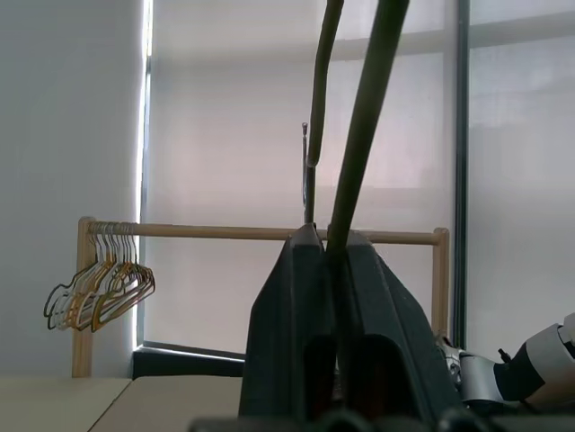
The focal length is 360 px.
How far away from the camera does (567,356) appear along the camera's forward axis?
0.312 metres

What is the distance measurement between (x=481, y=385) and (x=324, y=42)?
38.6 cm

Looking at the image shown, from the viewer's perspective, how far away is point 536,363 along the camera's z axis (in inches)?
12.96

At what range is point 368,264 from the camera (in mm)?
71

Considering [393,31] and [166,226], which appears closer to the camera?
[393,31]

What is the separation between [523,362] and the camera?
34.0 centimetres

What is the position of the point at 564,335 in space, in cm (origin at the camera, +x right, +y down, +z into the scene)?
(25.6, 10.8, 32.2)

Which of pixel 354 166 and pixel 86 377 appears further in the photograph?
pixel 86 377

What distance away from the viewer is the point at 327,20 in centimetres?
9.0

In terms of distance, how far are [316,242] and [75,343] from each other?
835mm

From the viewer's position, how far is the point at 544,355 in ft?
1.070

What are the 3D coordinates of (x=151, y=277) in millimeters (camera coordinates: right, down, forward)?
(-331, 146, 863)

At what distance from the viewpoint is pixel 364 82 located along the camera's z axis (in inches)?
2.29

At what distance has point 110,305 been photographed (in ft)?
2.290

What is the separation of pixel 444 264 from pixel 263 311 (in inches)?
30.32

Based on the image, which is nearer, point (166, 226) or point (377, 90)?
point (377, 90)

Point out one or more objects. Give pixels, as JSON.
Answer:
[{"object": "wire", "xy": [359, 135]}]

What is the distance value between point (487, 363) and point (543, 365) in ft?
0.201
